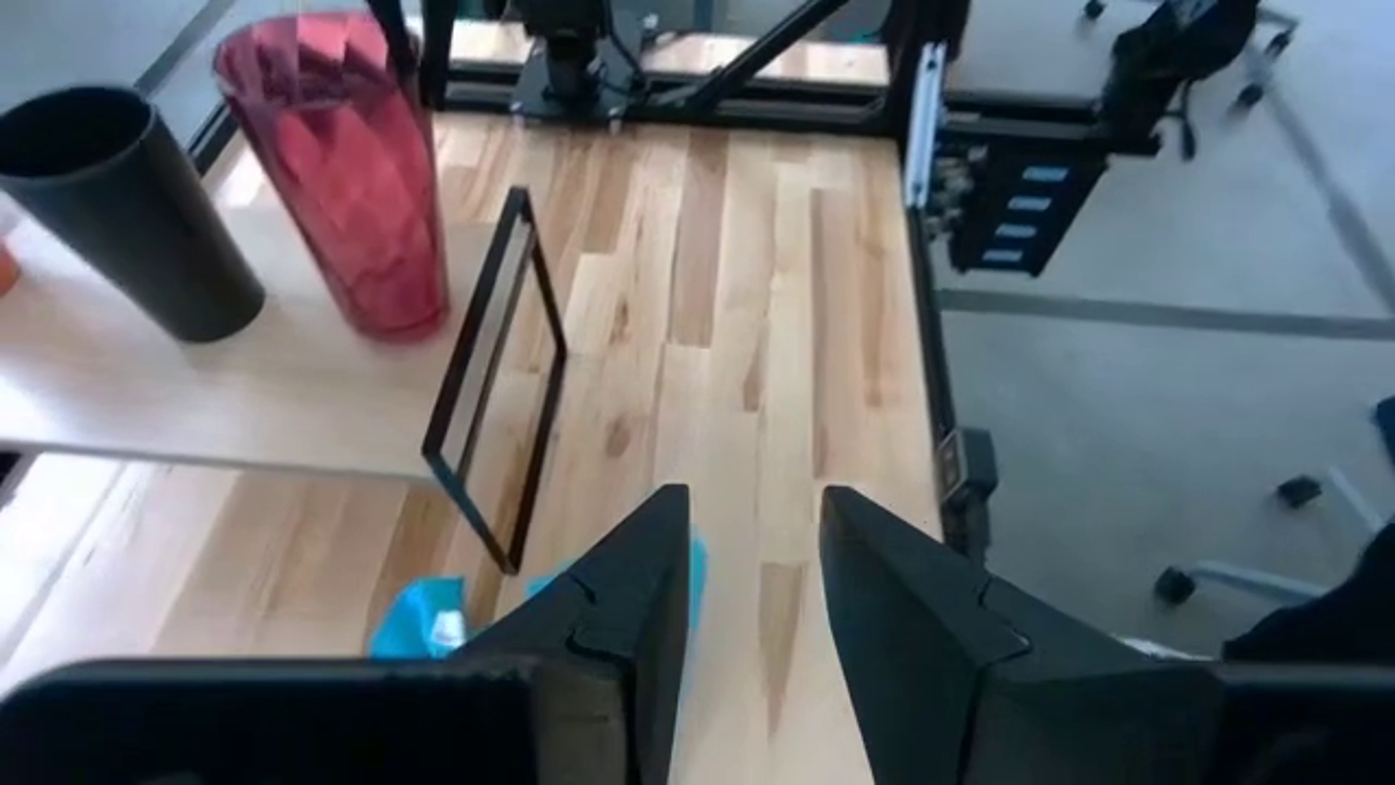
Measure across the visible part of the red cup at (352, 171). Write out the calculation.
Real size ≈ 7.5 cm
Edge pixels: (289, 207), (430, 129)
Apparent size = √((430 - 289)² + (207 - 129)²) = 161 px
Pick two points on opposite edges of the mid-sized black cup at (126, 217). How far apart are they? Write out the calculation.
Real size ≈ 7.5 cm
Edge pixels: (88, 263), (181, 154)
Apparent size = √((181 - 88)² + (263 - 154)²) = 143 px
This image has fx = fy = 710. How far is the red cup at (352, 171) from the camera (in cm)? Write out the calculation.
Distance = focal length × real size / apparent size = 710 × 7.5 / 161 = 33.1 cm
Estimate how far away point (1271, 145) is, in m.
2.226
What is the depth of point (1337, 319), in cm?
182.2
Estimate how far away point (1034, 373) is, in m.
1.708
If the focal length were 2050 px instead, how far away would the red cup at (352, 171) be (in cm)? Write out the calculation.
Distance = focal length × real size / apparent size = 2050 × 7.5 / 161 = 95.5 cm
